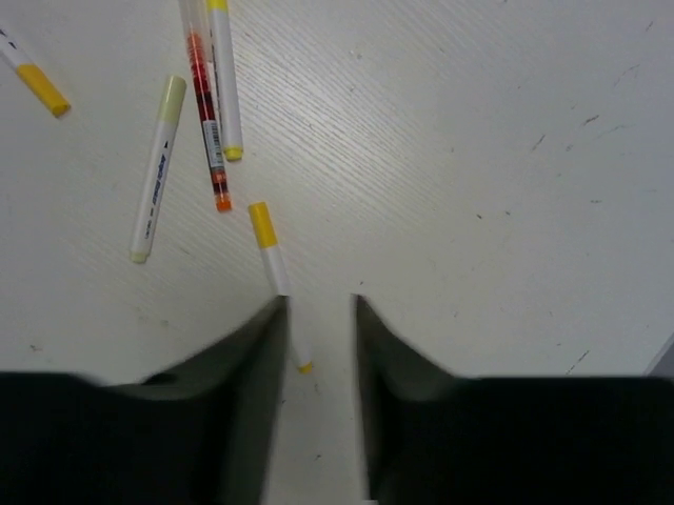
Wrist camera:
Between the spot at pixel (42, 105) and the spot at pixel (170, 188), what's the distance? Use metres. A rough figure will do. approx. 0.09 m
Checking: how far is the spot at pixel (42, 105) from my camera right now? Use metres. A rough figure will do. approx. 0.26 m
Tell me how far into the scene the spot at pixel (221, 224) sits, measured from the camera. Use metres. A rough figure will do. approx. 0.28 m
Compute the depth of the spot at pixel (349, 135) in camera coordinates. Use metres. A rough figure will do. approx. 0.28 m
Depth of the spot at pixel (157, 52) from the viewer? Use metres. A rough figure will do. approx. 0.26 m
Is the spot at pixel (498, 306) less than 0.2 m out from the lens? no
